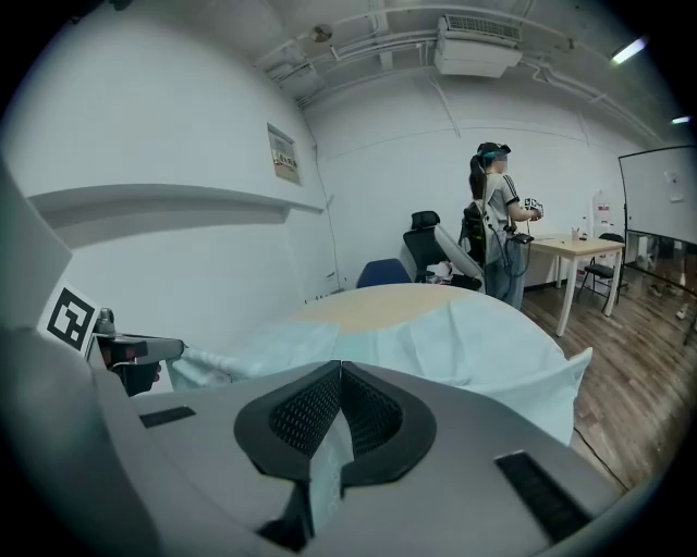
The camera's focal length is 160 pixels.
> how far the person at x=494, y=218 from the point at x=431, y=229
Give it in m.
0.86 m
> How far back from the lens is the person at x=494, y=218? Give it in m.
0.77 m
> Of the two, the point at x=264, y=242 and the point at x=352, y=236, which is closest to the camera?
The point at x=264, y=242
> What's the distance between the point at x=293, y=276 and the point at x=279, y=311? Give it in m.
0.35 m
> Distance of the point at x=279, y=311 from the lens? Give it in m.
1.20 m
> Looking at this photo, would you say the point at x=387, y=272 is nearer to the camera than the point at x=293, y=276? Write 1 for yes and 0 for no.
1
